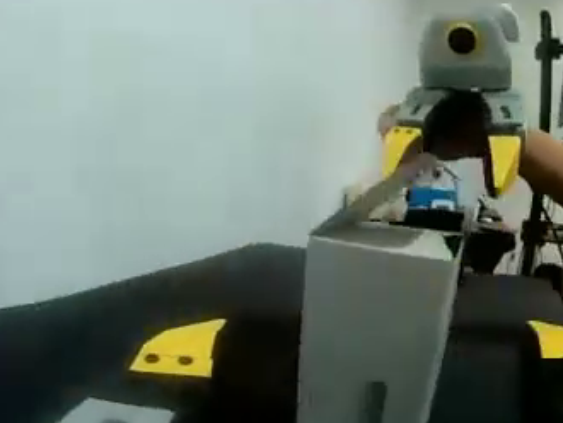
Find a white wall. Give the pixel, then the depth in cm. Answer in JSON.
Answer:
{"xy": [106, 48], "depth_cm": 45.3}

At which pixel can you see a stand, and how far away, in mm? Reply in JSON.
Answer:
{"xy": [546, 79], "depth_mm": 728}

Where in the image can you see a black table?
[21,355]

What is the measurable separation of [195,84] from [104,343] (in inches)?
18.95

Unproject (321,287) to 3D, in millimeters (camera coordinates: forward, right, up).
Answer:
(156, 17, -33)

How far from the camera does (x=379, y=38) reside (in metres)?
1.603

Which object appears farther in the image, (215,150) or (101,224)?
(215,150)

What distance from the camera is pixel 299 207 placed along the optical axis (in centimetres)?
109.3

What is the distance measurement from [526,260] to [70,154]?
3.434 ft

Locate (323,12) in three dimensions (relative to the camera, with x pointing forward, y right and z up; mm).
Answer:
(1039, 111, 641)

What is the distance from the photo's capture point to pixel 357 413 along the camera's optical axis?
0.154 meters

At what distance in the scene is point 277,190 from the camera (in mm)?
967

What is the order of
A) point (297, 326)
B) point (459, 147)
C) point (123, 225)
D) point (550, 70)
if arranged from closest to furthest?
point (459, 147) < point (297, 326) < point (123, 225) < point (550, 70)

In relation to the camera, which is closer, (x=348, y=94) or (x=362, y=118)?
(x=348, y=94)

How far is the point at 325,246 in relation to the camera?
154 millimetres

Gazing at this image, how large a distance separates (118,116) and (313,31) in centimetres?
73.6

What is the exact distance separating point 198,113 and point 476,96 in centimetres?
54.1

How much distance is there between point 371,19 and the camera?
4.765 ft

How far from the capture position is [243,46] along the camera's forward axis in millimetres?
743

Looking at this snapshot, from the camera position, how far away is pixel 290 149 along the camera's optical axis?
3.305 ft
